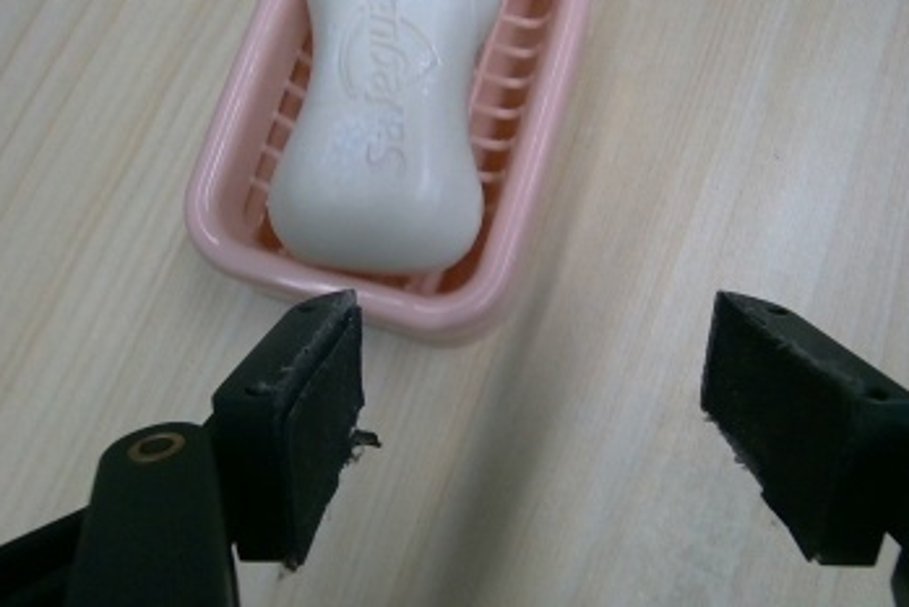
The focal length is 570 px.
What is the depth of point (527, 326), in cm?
16.6
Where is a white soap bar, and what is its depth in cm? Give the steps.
Pixel: (381, 126)
Edge pixels: (297, 114), (466, 130)
Size in pixels = sqrt((466 - 297)^2 + (130 - 114)^2) = 170 px
Actual size: about 3.9 cm
Distance from the camera = focal length * actual size / size in pixels = 570 * 3.9 / 170 = 13.1 cm
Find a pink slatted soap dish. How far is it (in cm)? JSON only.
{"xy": [454, 316], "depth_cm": 13.5}
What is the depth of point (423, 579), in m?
0.16
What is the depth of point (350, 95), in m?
0.13
